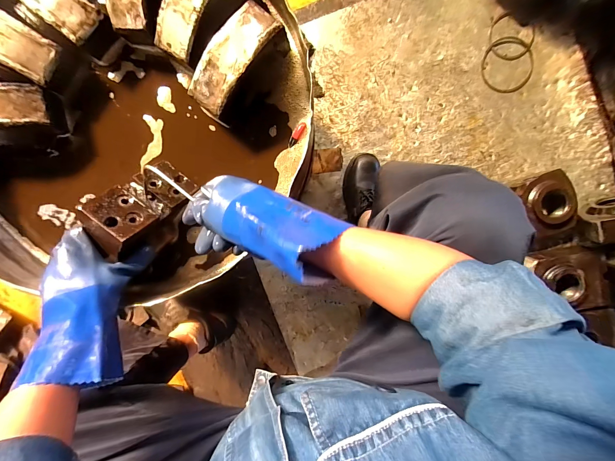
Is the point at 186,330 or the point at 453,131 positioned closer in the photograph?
the point at 186,330

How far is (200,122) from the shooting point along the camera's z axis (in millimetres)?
461

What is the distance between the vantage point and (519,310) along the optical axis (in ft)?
0.676

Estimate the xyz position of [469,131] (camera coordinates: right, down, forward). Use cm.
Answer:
(42.2, -25.9, 74.9)

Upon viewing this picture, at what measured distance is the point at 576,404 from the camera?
0.147 meters

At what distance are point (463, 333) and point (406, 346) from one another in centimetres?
12.6

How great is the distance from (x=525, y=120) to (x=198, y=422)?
0.960 metres

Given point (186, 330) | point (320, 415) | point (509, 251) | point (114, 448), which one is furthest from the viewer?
point (186, 330)

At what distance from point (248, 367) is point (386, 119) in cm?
75.9

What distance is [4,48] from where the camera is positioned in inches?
15.19

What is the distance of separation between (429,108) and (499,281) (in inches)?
25.90

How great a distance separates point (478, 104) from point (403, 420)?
0.817 metres

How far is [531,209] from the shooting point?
26.33 inches

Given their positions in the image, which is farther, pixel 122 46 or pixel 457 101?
pixel 457 101

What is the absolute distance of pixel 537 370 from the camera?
16.1 cm

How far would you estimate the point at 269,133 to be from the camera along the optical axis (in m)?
0.466

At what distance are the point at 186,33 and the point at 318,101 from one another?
0.394 meters

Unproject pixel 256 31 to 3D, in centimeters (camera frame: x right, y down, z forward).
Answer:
(-6.7, -26.5, 38.2)

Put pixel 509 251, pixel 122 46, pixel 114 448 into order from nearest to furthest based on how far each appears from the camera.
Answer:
1. pixel 509 251
2. pixel 114 448
3. pixel 122 46

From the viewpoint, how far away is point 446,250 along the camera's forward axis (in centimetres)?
25.8

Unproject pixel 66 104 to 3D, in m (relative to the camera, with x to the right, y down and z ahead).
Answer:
(-0.376, -0.198, 0.448)

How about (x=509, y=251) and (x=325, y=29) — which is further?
(x=325, y=29)

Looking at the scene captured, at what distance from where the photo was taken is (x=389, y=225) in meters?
0.359
